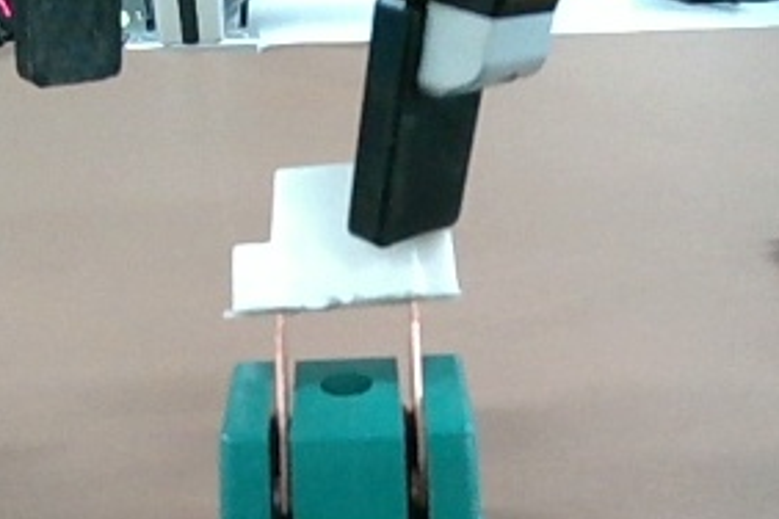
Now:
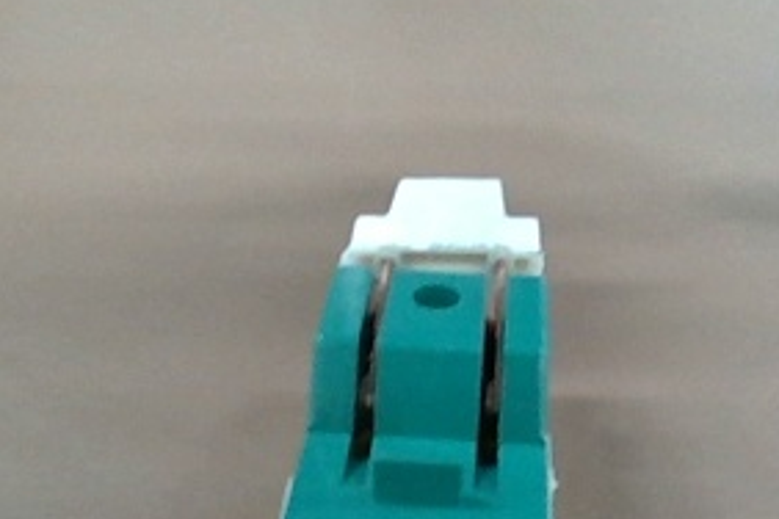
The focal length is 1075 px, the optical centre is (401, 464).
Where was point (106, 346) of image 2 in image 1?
out of view
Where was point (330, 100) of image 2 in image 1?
[205, 215]
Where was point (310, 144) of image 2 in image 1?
[189, 258]
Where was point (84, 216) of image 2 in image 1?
out of view
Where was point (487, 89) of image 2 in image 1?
hidden
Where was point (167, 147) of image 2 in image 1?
[38, 271]
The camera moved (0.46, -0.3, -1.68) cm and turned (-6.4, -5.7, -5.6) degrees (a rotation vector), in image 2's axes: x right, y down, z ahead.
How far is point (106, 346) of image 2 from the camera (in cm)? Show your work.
Match in image 1: out of view, so can't triangulate
Estimated depth: about 26.9 cm
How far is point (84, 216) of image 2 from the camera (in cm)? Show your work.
Match in image 1: out of view, so can't triangulate
Estimated depth: about 32.7 cm
